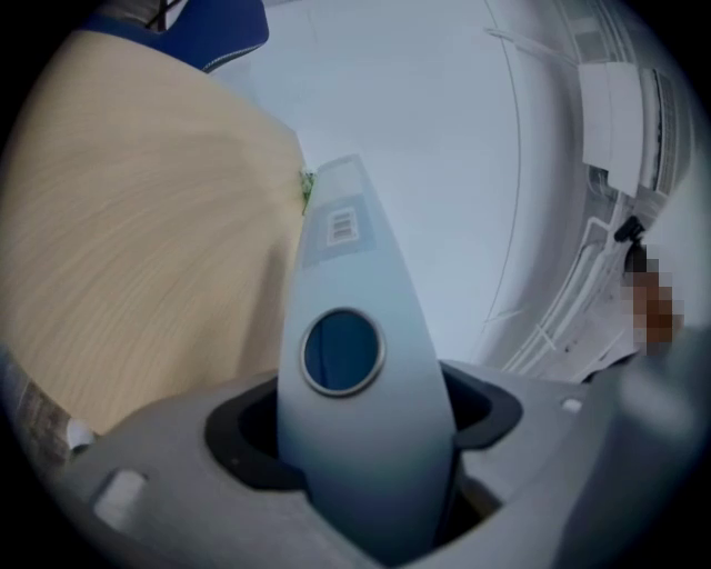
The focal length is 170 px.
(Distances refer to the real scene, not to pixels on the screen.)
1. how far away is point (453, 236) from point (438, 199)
about 11.6 in
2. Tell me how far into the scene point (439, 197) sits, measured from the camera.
about 34.9 in
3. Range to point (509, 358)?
about 84.5 in
